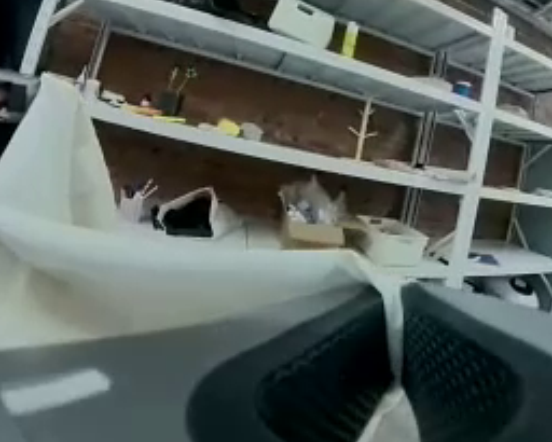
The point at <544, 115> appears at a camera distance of 195 centimetres.
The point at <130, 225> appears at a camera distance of 133 centimetres.
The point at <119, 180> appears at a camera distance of 183 centimetres.
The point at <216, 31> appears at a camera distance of 110 centimetres.
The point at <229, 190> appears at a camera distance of 189 centimetres.
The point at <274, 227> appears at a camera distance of 174 centimetres.
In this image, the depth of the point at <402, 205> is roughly 202 centimetres.
